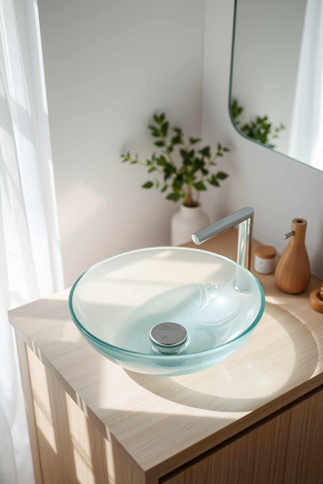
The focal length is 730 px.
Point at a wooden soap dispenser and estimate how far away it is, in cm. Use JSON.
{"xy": [294, 261], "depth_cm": 158.2}
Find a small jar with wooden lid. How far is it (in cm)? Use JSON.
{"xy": [265, 259], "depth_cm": 167.0}
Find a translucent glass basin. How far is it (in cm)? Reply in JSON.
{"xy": [166, 299], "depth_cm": 155.9}
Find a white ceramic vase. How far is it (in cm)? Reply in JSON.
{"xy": [187, 223], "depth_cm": 187.4}
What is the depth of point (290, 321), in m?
1.52
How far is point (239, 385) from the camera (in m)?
1.37
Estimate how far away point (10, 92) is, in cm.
149.7
